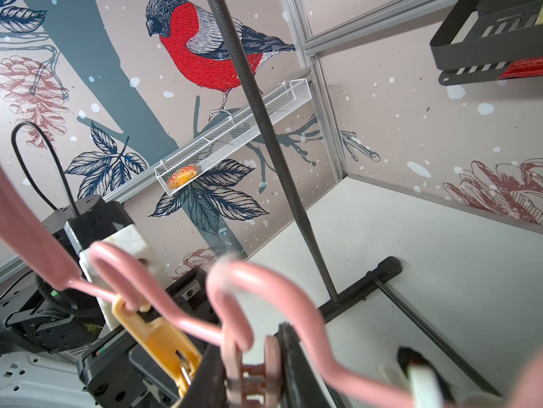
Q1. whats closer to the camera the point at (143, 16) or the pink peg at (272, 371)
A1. That would be the pink peg at (272, 371).

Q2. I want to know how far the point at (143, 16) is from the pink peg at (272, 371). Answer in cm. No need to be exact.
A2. I'd say 67 cm.

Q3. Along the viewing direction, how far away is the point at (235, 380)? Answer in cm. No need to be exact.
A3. The camera is 8 cm from the point at (235, 380).

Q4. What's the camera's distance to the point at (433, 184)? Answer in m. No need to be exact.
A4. 0.65 m, roughly.

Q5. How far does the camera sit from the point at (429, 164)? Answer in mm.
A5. 631 mm.

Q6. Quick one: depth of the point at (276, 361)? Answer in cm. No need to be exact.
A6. That's 8 cm.

